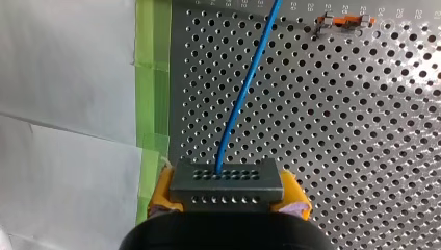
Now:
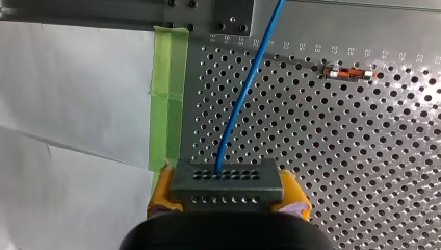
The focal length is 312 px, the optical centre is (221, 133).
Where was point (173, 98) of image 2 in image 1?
[158, 68]
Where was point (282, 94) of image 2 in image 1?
[274, 59]
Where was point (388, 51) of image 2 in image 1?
[385, 8]
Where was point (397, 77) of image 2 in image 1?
[395, 35]
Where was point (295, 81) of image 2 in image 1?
[288, 45]
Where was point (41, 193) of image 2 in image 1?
[25, 175]
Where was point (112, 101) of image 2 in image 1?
[94, 74]
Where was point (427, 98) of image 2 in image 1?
[427, 56]
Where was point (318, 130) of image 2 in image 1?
[313, 96]
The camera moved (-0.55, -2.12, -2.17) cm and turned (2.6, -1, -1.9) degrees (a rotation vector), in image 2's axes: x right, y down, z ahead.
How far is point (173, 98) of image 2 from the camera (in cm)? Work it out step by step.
In image 1: (158, 68)
Lens distortion: small
Corrected for the turn = (158, 68) rotated by (-2.6, 1, 1.9) degrees = (166, 81)
Disparity in y = 81 − 98 = -17 px
Pixels from centre = 81 − 133 = -52 px
Depth = (focal length × move down − pixels from centre × move ahead) / disparity = (312 × (-2.12) − (-52) × (-2.17)) / (-17) = (-661.44 − 112.84) / (-17) = -774.28 / (-17) = 45.5 cm
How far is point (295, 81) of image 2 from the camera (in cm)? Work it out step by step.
In image 1: (288, 45)
Lens distortion: small
Corrected for the turn = (288, 45) rotated by (-2.6, 1, 1.9) degrees = (296, 62)
Disparity in y = 62 − 81 = -19 px
Pixels from centre = 62 − 133 = -71 px
Depth = (focal length × move down − pixels from centre × move ahead) / disparity = (312 × (-2.12) − (-71) × (-2.17)) / (-19) = (-661.44 − 154.07) / (-19) = -815.51 / (-19) = 42.9 cm
